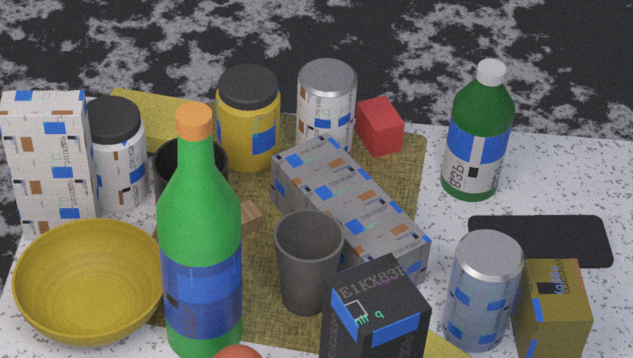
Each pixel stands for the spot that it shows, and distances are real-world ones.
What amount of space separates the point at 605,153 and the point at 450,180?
0.696 ft

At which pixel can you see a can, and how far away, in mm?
(481,290), 1044 mm

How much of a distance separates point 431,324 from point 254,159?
0.283m

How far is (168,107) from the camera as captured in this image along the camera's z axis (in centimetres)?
130.2

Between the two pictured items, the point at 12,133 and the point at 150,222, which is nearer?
the point at 12,133

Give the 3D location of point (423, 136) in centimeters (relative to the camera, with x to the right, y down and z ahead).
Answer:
(13.0, -5.1, 133.7)

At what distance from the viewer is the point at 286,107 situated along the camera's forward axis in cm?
267.5

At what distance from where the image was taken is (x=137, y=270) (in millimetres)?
1155

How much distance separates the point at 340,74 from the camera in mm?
1224

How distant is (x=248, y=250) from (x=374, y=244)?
0.507 feet

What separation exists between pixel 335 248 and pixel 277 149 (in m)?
0.208

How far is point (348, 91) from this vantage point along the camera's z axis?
1.209 meters

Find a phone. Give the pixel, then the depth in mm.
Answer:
[553, 236], 1223 mm

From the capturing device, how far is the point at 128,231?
3.784 ft

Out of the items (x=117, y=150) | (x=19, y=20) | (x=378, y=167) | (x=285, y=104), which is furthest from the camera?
(x=19, y=20)

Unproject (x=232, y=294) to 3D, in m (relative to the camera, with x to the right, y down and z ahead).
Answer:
(-0.079, 0.109, 1.041)

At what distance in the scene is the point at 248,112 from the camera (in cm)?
121.2

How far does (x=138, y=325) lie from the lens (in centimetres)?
107.2

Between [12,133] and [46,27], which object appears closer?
[12,133]
